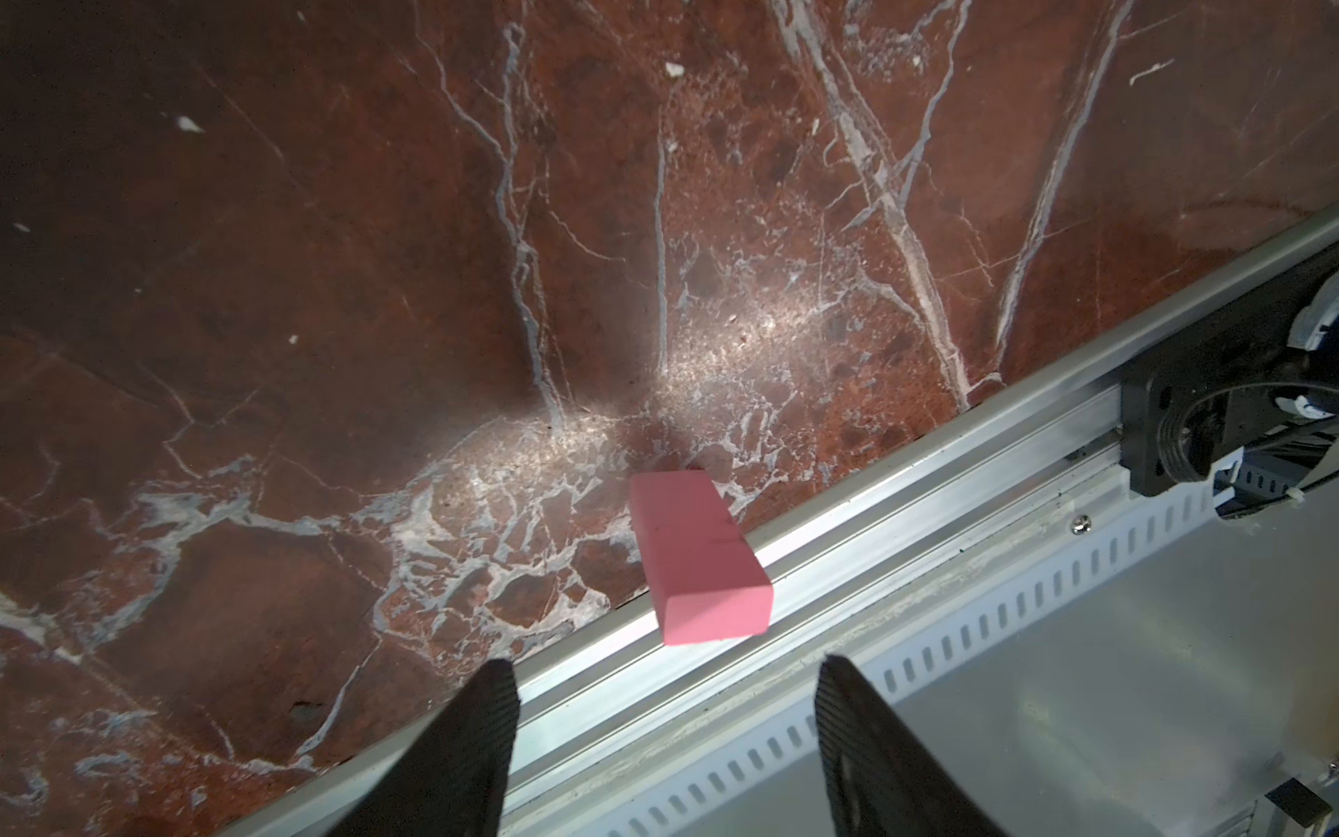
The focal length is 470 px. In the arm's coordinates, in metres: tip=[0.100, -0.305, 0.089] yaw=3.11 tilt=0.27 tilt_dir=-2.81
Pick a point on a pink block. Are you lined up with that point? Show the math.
Pink block: pixel (708, 582)
Spot straight below the gripper: (633, 567)
Gap right in the picture ≈ 0.017 m
Gap up in the picture ≈ 0.002 m
Picture right, in the arm's axes = (cos(yaw), sin(yaw)) = (cos(3.11), sin(3.11)) = (-1.000, 0.032)
Picture up, in the arm's axes = (-sin(yaw), cos(yaw)) = (-0.032, -1.000)
Move = gap right * picture right + gap up * picture up = 0.017 * (-1.000, 0.032) + 0.002 * (-0.032, -1.000) = (-0.017, -0.001) m
Target = tip + move = (0.100, -0.305) + (-0.017, -0.001) = (0.083, -0.306) m
Length of the move = sqrt((-0.017)^2 + (-0.001)^2) = 0.017 m
Lined up (within 0.02 m)? 0.017 < 0.02, so yes
